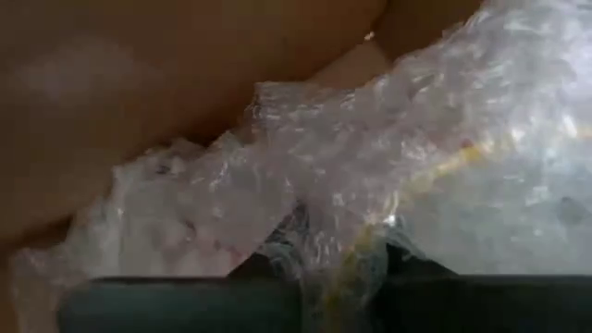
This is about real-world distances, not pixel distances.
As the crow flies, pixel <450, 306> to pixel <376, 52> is 251mm.
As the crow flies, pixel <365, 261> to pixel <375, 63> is 222mm.
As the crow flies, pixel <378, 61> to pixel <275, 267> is 235mm.
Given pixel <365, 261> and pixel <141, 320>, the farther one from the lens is pixel <365, 261>.
